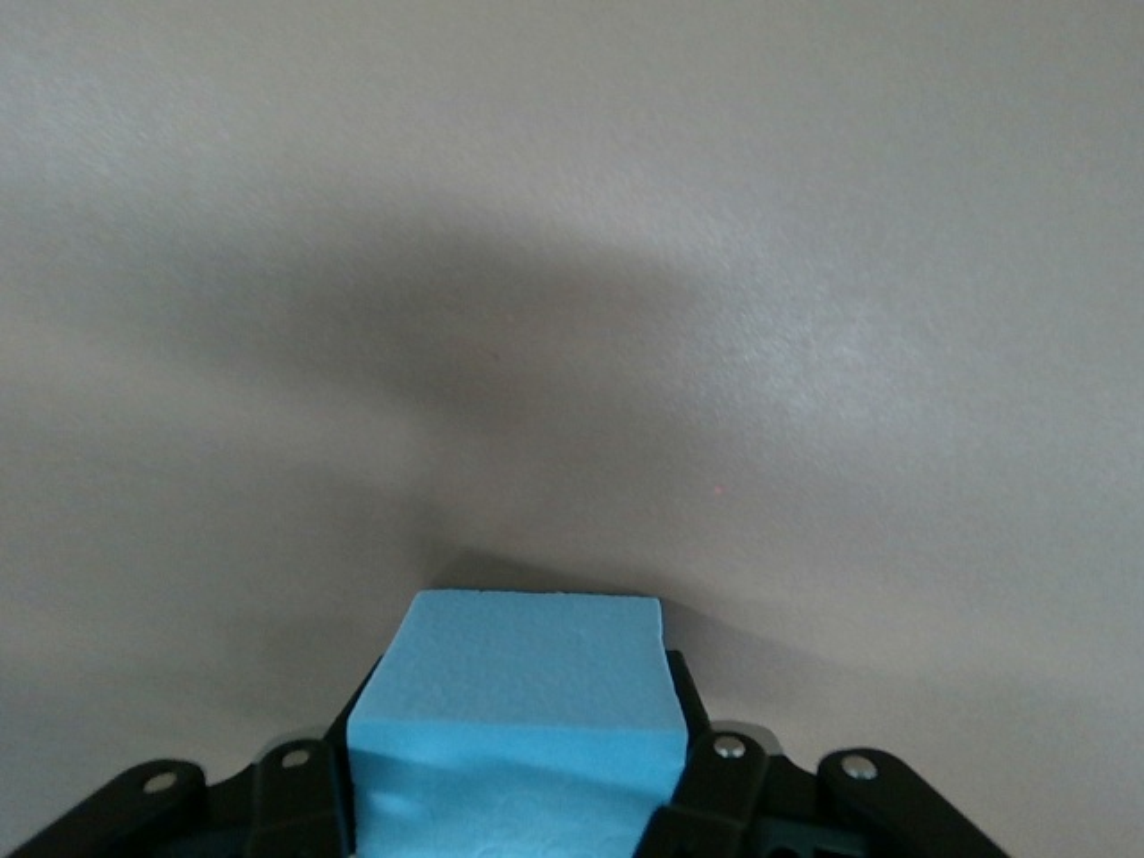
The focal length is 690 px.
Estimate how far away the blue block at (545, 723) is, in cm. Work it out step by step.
Real size ≈ 5.7 cm
Edge pixels: (349, 723), (683, 723)
Size in the image = 683 − 349 = 334 px
Distance from the camera = focal length × real size ÷ size in the image = 690 × 5.7 ÷ 334 = 11.8 cm
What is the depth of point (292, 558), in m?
0.168
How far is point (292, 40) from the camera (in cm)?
14.9
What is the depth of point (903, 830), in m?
0.092
